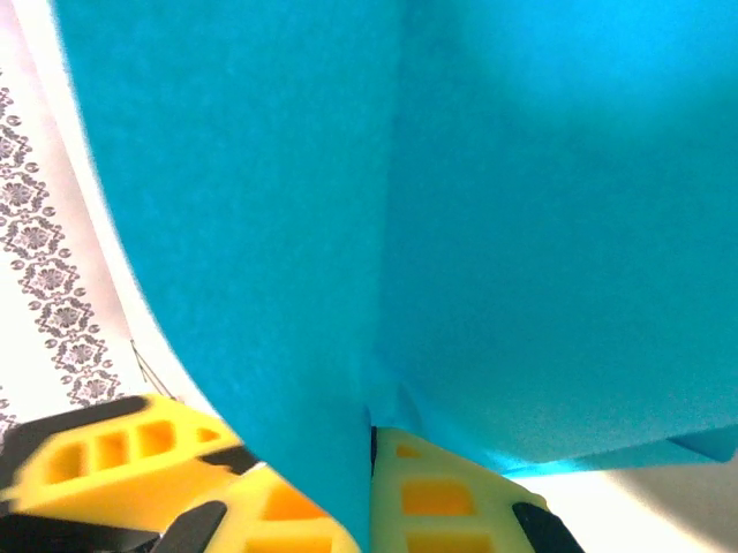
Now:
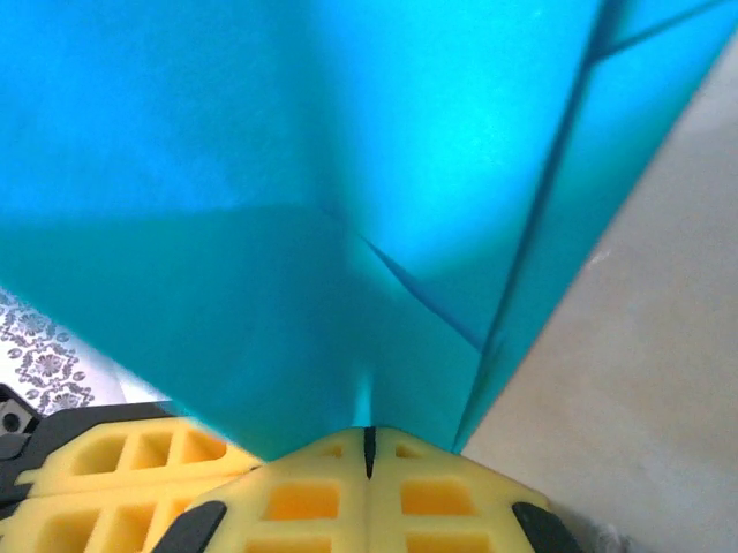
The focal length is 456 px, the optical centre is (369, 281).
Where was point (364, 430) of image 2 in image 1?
on the gripper
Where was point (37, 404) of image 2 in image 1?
[39, 316]
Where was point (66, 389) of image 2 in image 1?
[67, 304]
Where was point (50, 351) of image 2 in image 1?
[52, 266]
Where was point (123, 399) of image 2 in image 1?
[122, 317]
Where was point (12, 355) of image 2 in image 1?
[15, 266]
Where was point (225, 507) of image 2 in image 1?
on the gripper
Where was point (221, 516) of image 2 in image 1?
on the gripper
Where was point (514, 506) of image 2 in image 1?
on the gripper
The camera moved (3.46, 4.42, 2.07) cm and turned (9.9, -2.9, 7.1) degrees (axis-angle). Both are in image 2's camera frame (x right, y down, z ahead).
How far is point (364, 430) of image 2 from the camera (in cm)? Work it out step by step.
In image 1: it moves with the camera, so can't triangulate
Depth by eye ≈ 8.7 cm
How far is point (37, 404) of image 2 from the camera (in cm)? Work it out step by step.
In image 1: (39, 316)
Lens distortion: small
Without the rotation = (39, 316) rotated by (-9.9, 2.9, -7.1) degrees = (74, 434)
Parallax in x = 74 - 37 = 37 px
Pixels from centre = 74 - 369 = -295 px
Depth = (focal length · move right - pixels from centre · move ahead) / parallax = (456 · 3.46 - (-295) · 2.07) / 37 = (1577.76 - (-610.65)) / 37 = 2188.41 / 37 = 59.1 cm
